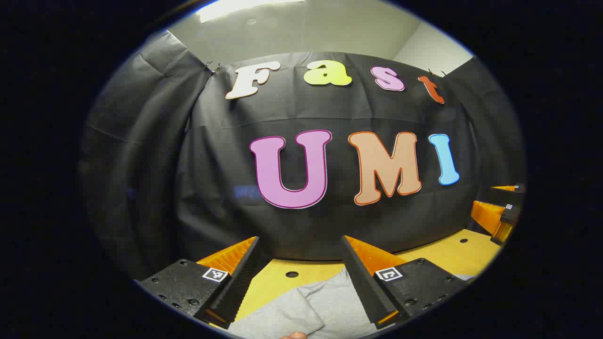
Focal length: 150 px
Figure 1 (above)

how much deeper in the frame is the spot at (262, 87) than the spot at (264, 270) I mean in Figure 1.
7.9 in
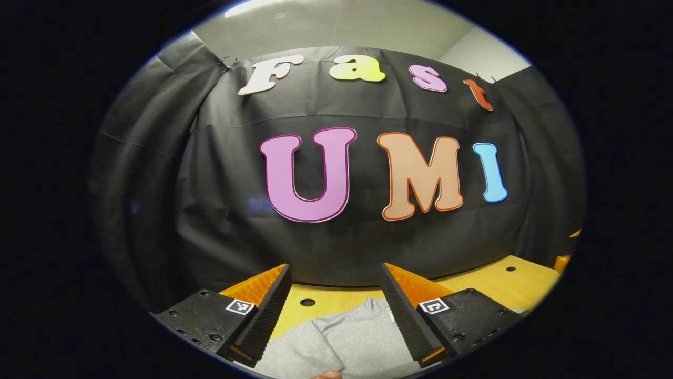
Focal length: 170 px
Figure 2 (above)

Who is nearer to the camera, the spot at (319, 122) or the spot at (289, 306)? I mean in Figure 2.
The spot at (289, 306)
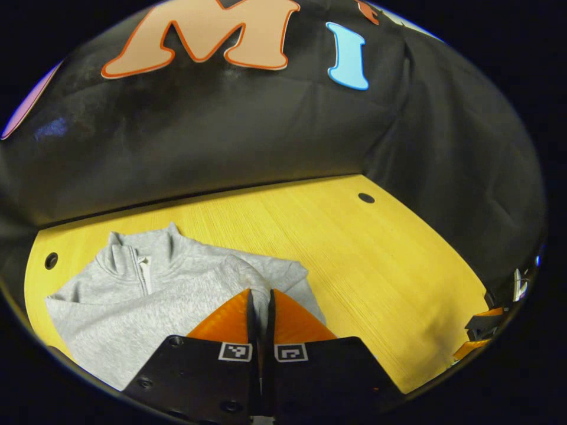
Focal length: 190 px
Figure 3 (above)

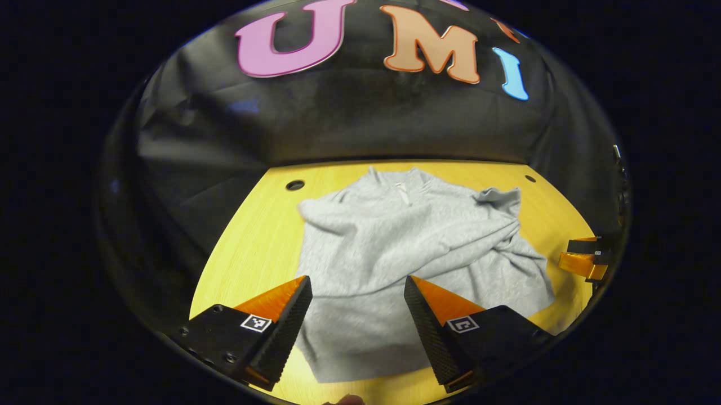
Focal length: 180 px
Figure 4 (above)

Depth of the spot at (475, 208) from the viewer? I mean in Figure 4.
11.3 in
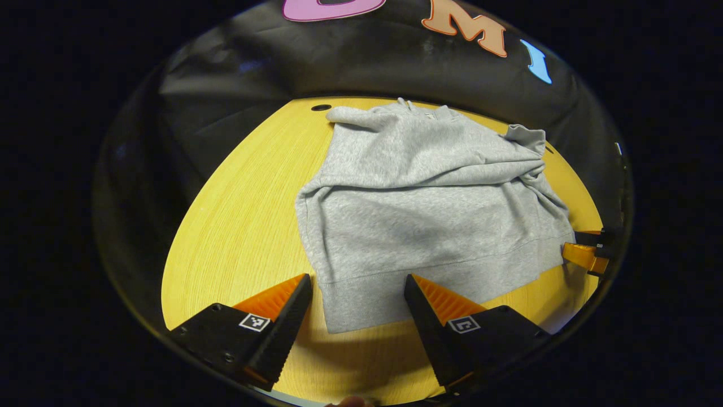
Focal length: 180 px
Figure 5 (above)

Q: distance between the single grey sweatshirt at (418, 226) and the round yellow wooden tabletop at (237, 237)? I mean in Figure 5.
7.6 in
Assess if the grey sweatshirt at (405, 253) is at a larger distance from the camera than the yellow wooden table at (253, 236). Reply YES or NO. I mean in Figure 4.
NO
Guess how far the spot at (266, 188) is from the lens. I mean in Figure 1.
23.3 in
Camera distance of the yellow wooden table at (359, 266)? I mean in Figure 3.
12.1 in
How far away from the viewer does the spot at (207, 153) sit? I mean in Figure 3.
12.8 in
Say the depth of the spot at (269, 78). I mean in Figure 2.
23.2 in
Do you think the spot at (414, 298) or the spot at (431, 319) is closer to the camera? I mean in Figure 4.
The spot at (431, 319)
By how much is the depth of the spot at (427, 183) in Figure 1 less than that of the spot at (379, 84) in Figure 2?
3.2 in
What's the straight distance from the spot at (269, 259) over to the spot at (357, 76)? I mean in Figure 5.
21.5 in
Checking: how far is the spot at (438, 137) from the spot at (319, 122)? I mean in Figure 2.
17.7 in
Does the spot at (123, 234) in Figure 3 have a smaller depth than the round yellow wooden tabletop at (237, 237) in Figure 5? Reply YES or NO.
NO
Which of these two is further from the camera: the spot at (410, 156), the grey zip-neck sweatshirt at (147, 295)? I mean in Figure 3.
The spot at (410, 156)
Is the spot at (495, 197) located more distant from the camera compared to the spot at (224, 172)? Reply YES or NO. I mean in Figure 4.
NO
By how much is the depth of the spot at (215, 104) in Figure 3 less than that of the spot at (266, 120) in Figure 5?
4.0 in
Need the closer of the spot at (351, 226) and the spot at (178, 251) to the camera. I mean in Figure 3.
The spot at (178, 251)
